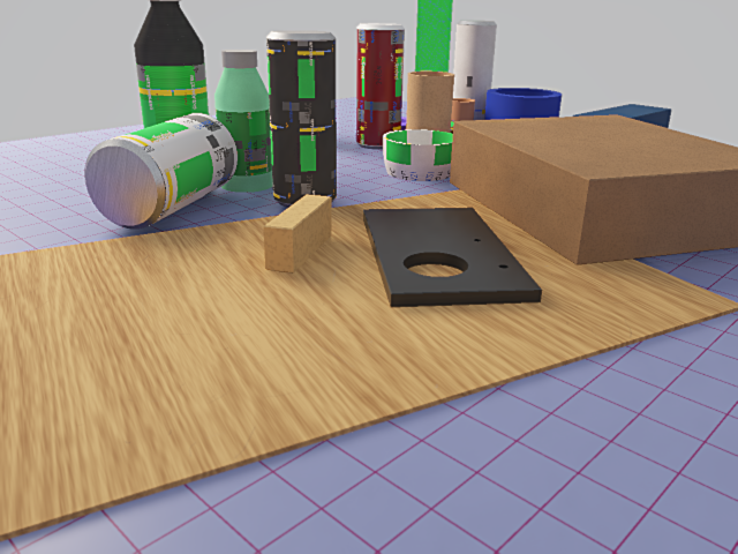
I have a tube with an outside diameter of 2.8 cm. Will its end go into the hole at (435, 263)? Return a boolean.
true
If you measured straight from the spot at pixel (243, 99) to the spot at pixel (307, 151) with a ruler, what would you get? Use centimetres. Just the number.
8.9
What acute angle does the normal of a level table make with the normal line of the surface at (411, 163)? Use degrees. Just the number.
84
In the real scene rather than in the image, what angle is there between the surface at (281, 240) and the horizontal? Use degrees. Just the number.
90
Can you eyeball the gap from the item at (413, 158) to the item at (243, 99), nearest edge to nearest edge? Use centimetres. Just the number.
11.2
